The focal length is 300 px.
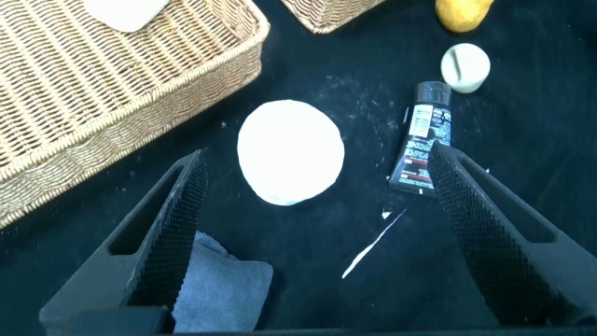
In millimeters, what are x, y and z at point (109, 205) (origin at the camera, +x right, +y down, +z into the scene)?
(-169, 36, 277)

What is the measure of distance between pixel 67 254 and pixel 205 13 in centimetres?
29.4

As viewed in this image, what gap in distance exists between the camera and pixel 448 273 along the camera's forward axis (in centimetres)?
31.5

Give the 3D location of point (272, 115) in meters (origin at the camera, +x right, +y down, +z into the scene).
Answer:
(-0.019, -0.050, 0.294)

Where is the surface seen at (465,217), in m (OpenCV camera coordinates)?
(0.055, 0.016, 0.095)

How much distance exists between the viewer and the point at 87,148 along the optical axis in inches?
9.68

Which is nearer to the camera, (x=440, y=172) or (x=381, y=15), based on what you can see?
(x=440, y=172)

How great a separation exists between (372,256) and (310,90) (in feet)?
0.660

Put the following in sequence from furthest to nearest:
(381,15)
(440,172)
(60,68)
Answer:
(381,15), (60,68), (440,172)

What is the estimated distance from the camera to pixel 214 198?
297 mm

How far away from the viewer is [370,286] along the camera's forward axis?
11.64 inches

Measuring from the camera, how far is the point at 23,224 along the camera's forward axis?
25.8 centimetres

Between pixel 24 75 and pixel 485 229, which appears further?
pixel 24 75

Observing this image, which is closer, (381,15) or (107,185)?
(107,185)

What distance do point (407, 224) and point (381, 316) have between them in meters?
0.098

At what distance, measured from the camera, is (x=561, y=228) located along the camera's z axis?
0.360 metres

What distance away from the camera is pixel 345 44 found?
0.398 m

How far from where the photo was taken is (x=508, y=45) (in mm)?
460

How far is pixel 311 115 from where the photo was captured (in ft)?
0.995

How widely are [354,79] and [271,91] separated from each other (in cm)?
11.0

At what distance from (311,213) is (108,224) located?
0.623 ft

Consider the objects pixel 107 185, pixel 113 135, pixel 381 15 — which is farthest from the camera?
pixel 381 15

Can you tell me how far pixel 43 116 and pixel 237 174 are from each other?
7.54 inches
